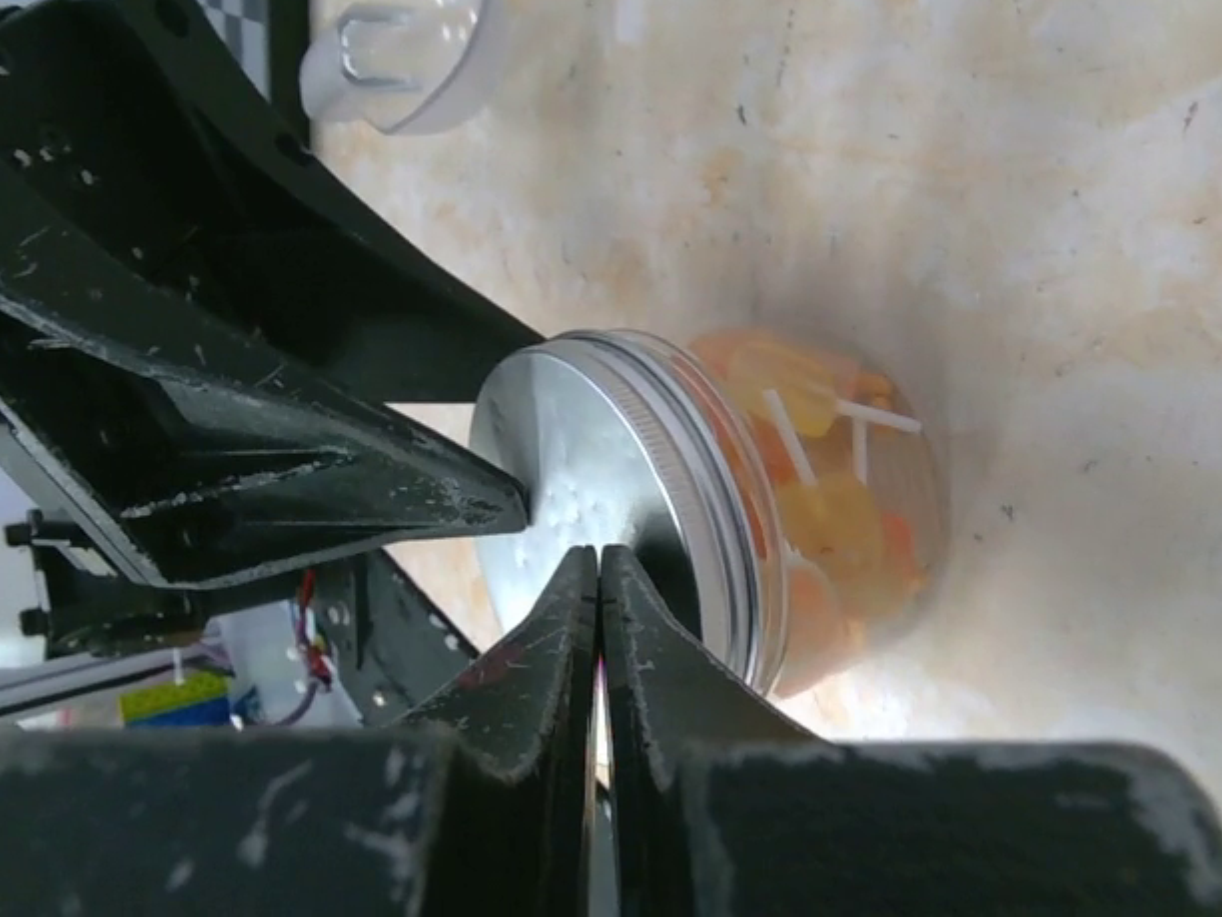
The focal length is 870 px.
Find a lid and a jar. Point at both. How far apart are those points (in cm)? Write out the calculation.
Lid: at (586, 422), depth: about 15.3 cm
Jar: at (727, 452), depth: about 14.6 cm
Difference across the image: about 2.5 cm
Depth difference = 15.3 - 14.6 = 0.7 cm
Total distance = sqrt(difference across the image^2 + depth difference^2) = sqrt(2.5^2 + 0.7^2) = 2.6 cm
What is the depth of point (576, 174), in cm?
26.1
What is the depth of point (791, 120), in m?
0.192
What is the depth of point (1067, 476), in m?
0.154
